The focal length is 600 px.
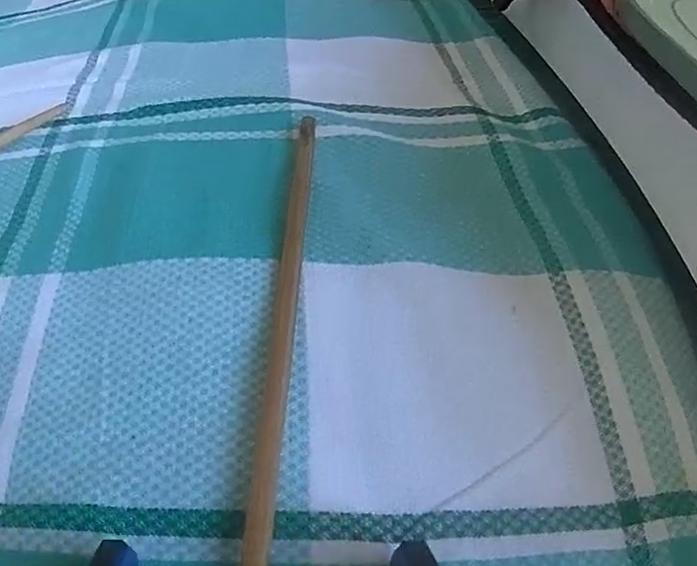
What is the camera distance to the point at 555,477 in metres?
0.13

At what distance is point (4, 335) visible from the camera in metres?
0.15

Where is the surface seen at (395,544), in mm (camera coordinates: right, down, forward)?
(11, 55, 119)

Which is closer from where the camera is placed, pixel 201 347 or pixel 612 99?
pixel 201 347

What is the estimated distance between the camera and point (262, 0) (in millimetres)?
334

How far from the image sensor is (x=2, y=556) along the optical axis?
106mm

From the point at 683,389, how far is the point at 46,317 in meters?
0.18

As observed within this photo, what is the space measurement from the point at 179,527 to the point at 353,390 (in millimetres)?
54

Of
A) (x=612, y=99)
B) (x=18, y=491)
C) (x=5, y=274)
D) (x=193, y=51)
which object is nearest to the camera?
(x=18, y=491)

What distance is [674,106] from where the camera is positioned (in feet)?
0.52

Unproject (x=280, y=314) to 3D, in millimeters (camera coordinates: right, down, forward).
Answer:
(-18, 8, 160)

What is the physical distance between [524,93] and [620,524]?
0.20 meters

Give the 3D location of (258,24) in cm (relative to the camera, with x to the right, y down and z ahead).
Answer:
(-4.4, -14.2, 30.3)

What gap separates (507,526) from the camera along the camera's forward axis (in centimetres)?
12.4

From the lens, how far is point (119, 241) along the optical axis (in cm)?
17.7

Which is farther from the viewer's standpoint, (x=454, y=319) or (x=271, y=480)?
(x=454, y=319)

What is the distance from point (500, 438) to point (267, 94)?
173 millimetres

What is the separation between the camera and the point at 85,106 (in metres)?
0.24

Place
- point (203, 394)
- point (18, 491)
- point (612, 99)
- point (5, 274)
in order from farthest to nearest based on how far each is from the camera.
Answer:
point (612, 99)
point (5, 274)
point (203, 394)
point (18, 491)

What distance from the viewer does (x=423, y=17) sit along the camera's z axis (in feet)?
1.06

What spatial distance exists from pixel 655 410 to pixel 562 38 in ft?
0.59

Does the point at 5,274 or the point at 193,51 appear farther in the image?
the point at 193,51

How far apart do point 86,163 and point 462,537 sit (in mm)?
180
